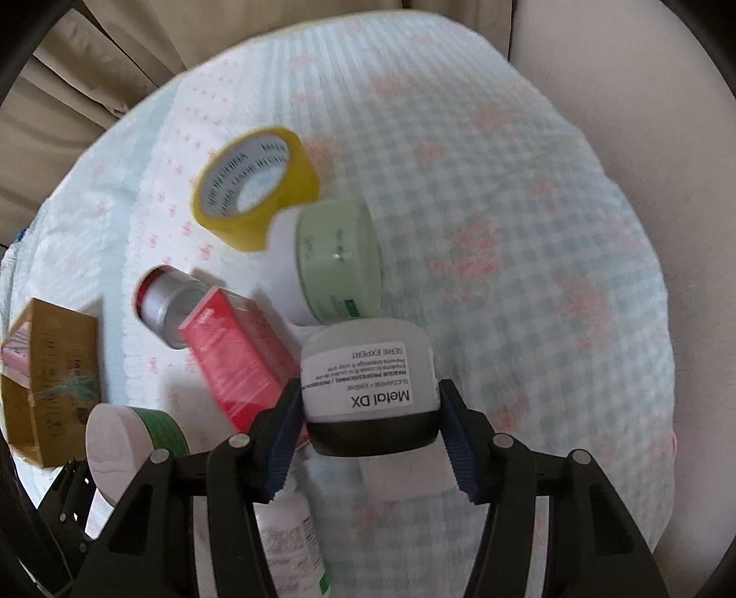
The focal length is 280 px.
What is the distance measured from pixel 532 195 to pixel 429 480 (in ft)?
0.720

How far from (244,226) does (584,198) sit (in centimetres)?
27.7

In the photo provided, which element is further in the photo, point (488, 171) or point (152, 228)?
point (152, 228)

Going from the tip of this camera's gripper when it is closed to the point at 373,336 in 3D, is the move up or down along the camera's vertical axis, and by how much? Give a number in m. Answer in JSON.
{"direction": "up", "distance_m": 0.027}

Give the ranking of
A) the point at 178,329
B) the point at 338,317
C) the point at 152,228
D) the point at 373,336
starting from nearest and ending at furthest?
the point at 373,336 < the point at 338,317 < the point at 178,329 < the point at 152,228

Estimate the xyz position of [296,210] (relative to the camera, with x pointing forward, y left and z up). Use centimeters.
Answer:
(13.6, 3.6, 5.0)

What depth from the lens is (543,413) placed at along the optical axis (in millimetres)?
148

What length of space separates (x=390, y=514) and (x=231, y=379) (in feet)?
0.425

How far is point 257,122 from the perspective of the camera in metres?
0.255

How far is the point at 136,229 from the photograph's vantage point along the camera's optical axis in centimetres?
25.2

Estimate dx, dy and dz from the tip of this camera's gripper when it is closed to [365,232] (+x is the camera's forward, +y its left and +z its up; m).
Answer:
(0.010, 0.002, 0.075)

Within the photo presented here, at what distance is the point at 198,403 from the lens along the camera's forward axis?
186 millimetres

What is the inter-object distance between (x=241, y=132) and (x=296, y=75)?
11.8 centimetres

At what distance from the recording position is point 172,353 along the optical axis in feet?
0.659

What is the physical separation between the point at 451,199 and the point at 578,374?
15.6cm

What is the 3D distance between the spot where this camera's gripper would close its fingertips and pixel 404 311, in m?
0.063

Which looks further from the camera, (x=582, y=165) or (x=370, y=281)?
(x=582, y=165)

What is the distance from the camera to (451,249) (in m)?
0.182

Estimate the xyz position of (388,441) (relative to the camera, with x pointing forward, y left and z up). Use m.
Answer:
(0.091, -0.007, -0.046)

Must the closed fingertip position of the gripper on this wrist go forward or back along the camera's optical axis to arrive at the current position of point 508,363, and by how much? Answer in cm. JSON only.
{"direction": "forward", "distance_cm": 3.0}

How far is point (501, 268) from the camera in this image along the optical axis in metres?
0.175

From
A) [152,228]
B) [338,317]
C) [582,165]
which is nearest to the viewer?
[338,317]

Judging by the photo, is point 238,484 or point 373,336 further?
point 373,336

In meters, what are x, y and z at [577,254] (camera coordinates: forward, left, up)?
(0.169, -0.160, 0.041)

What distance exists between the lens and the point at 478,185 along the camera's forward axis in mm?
192

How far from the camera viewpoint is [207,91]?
0.307 meters
